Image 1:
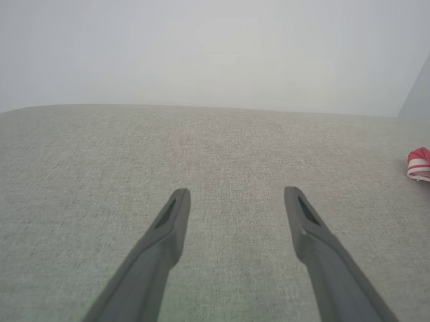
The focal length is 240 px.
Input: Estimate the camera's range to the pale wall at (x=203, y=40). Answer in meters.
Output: Its depth is about 0.499 m.
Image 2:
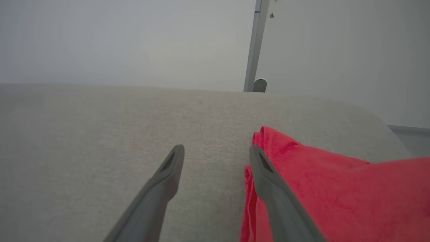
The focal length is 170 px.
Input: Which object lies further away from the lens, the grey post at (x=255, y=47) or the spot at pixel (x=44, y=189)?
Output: The more distant is the grey post at (x=255, y=47).
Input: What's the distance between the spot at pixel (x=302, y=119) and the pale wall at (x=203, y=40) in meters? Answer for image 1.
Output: approx 0.290 m
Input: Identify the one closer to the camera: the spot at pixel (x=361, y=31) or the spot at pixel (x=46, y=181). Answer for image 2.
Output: the spot at pixel (x=46, y=181)
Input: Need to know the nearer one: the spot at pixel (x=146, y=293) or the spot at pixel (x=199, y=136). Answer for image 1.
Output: Pretty sure it's the spot at pixel (x=146, y=293).
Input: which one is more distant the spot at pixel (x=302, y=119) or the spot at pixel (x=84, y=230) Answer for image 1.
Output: The farther one is the spot at pixel (x=302, y=119).
